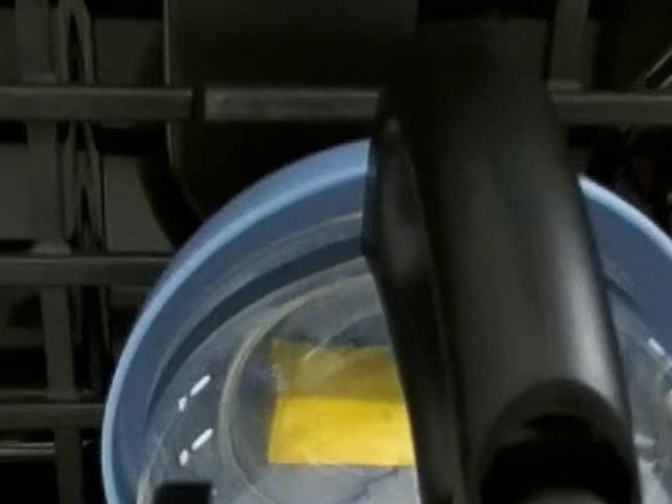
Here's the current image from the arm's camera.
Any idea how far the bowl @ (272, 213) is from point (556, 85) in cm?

The estimated distance from point (556, 85) to the bowl @ (272, 213) is 10.7 cm.

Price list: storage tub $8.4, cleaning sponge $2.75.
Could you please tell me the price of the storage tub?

The storage tub costs $8.4.

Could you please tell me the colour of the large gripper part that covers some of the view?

Black or very dark grey

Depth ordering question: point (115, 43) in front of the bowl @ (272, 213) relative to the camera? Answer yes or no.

no

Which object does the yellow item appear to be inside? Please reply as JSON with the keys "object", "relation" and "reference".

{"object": "yellow item", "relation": "in", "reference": "clear round container with a blue rim"}

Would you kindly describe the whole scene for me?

A clear round container with a blue rim sits over a framework of dark bars, and a yellow item can be seen within it. A large black gripper part reaches down in front and hides some of the container. The background is dim and mostly dark.

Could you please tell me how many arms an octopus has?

An octopus has eight arms.

